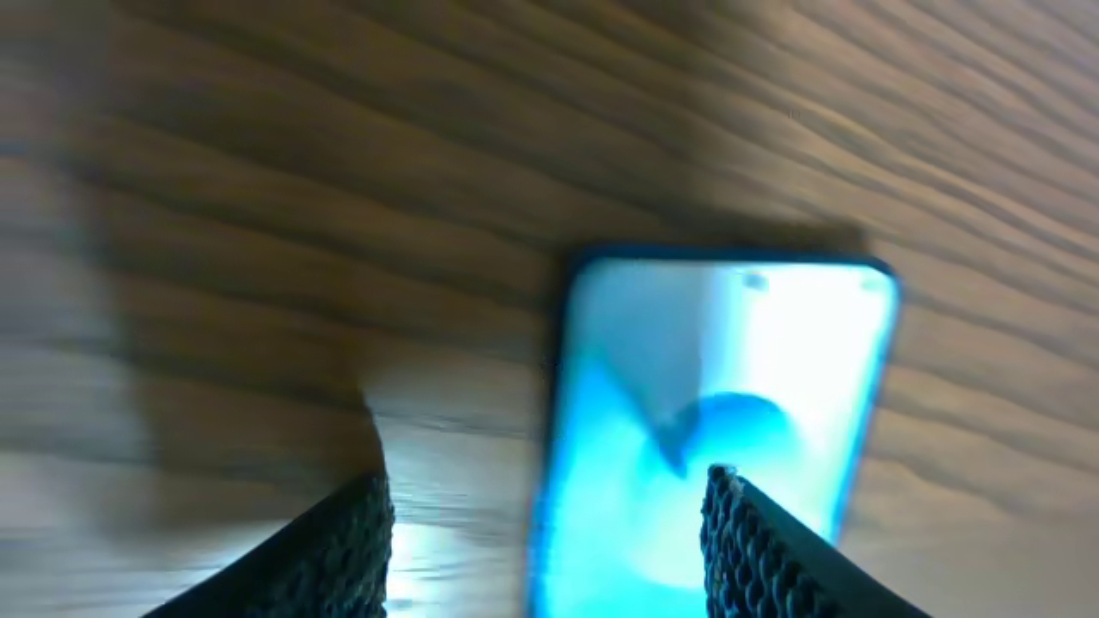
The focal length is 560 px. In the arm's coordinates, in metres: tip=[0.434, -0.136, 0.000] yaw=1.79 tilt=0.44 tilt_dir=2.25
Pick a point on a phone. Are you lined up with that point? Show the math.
Phone: at (723, 344)
Where the gripper would land: (524, 471)
Error right in the picture ≈ 0.037 m
Error up in the picture ≈ 0.024 m
Picture right, in the arm's axes = (cos(yaw), sin(yaw)) = (cos(1.79), sin(1.79)) = (-0.217, 0.976)
Picture up, in the arm's axes = (-sin(yaw), cos(yaw)) = (-0.976, -0.217)
Move = error right × picture right + error up × picture up = 0.037 × (-0.217, 0.976) + 0.024 × (-0.976, -0.217) = (-0.031, 0.031) m
New position = tip + move = (0.434, -0.136) + (-0.031, 0.031) = (0.403, -0.105) m
Distance to move = √((-0.031)² + 0.031²) = 0.044 m
Lined up (within 0.02 m)? 0.044 ≥ 0.02, so no
